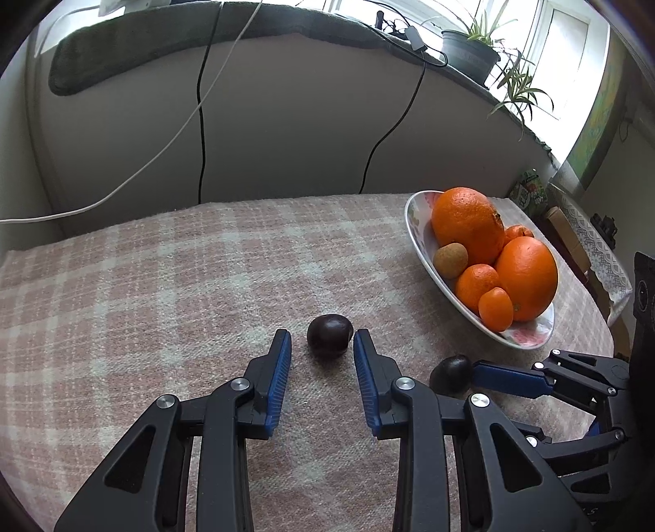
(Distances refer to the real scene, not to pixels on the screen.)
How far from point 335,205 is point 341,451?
19.9 cm

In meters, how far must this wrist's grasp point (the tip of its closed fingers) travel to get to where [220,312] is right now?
0.06

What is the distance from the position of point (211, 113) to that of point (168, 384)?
275 mm

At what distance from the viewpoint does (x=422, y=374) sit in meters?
0.14

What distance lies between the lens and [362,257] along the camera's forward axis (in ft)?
0.63

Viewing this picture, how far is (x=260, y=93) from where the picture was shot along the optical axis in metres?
0.23

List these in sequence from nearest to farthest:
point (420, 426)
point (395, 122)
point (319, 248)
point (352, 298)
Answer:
1. point (420, 426)
2. point (352, 298)
3. point (319, 248)
4. point (395, 122)

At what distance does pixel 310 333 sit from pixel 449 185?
555 mm

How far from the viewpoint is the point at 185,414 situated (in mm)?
64

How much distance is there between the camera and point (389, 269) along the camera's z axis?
0.19 meters

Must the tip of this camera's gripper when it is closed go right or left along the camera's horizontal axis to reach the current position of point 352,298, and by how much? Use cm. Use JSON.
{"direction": "right", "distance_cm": 2.0}

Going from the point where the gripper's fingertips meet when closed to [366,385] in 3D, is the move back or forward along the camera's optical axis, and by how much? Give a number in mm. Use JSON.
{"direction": "back", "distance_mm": 45}

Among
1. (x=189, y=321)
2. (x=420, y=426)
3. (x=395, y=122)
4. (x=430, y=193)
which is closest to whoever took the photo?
(x=420, y=426)

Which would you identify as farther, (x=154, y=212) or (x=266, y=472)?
(x=154, y=212)

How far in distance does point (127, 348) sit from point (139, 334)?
0.038 feet

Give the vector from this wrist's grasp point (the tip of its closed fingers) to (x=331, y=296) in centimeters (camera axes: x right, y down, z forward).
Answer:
(0.6, -1.9, 3.1)

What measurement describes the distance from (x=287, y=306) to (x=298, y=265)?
0.113 feet

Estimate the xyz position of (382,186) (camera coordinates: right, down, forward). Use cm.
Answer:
(10.9, -15.8, 43.7)

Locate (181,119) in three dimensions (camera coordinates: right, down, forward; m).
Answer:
(-0.161, -0.174, 0.214)

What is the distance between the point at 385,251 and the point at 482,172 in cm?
56.0

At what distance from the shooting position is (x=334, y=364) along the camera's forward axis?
132 mm

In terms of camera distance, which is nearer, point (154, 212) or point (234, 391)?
point (234, 391)

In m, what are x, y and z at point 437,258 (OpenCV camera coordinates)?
(0.087, -0.011, 0.178)

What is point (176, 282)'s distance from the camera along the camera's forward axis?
139 mm

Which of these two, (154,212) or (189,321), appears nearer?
(189,321)

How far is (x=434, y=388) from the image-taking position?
0.13 meters

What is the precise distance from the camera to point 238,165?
0.966 feet
